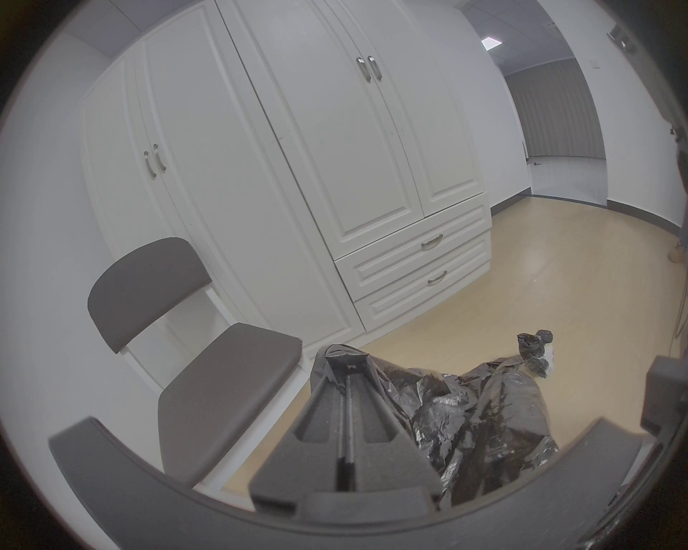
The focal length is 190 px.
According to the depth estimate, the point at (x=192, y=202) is 47.1 cm from the camera.
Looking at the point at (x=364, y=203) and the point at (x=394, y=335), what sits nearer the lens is the point at (x=364, y=203).
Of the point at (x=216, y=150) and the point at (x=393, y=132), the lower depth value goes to the point at (x=216, y=150).
